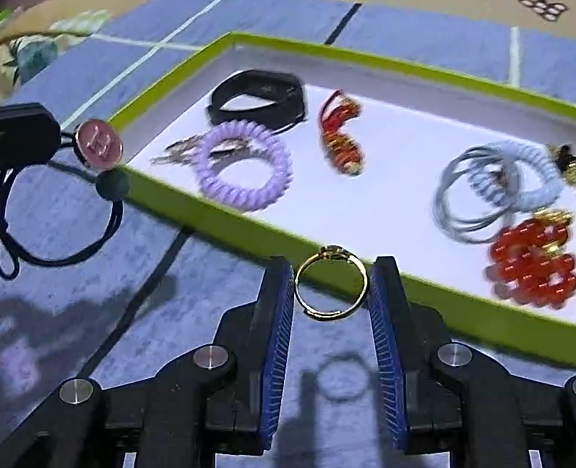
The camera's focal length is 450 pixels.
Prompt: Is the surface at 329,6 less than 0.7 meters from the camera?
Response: yes

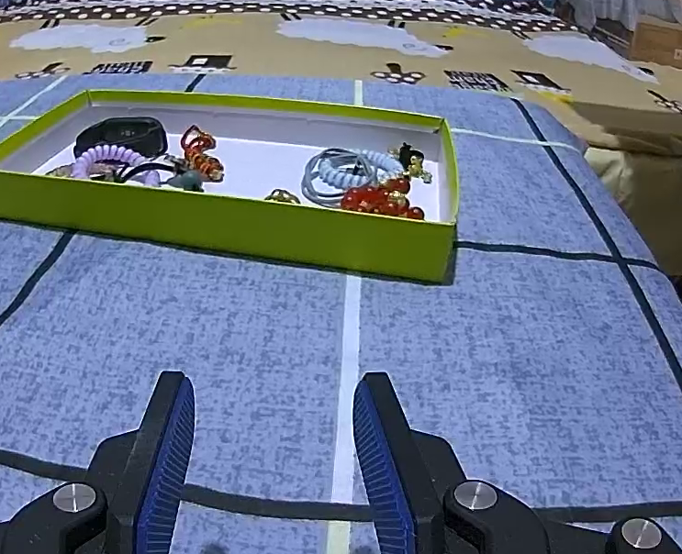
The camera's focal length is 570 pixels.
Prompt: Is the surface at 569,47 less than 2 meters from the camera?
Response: yes

